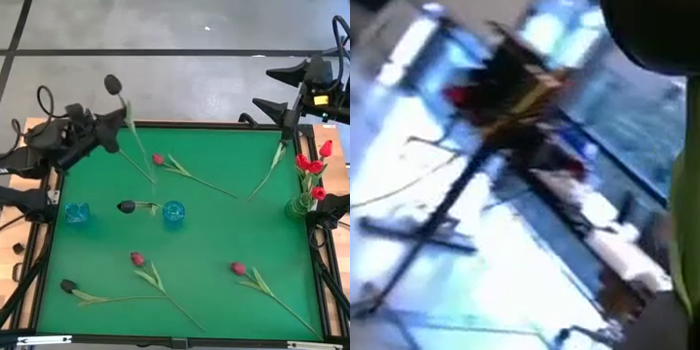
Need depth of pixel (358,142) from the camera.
Around 4.00 metres
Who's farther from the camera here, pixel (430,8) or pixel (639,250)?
Pixel (430,8)
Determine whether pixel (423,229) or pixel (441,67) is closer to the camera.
Pixel (423,229)
